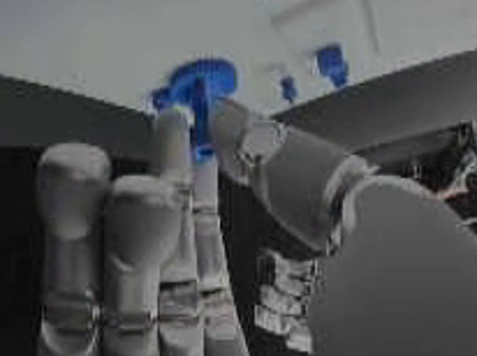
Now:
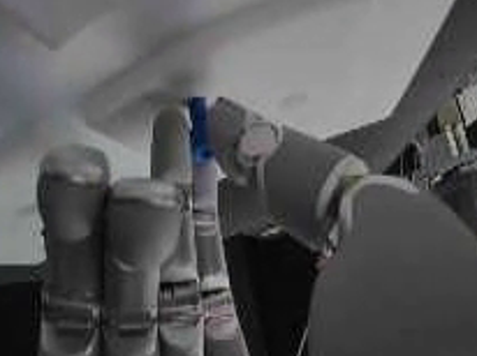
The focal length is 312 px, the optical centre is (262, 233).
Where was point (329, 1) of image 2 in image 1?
out of view
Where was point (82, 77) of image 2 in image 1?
out of view
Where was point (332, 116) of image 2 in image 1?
out of view
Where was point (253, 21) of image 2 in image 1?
out of view
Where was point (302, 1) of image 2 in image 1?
out of view
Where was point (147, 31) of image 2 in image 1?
out of view
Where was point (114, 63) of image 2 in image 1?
out of view
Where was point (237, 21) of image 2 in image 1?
out of view
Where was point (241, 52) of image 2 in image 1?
out of view
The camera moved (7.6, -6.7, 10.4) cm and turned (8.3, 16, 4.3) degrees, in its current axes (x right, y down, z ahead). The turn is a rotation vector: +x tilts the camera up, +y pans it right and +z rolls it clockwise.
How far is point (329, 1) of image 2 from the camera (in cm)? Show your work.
Same point in image 1: out of view, so can't triangulate
Depth by eye: about 9.5 cm
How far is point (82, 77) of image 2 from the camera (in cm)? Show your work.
Same point in image 1: out of view, so can't triangulate
Depth by eye: about 9.2 cm
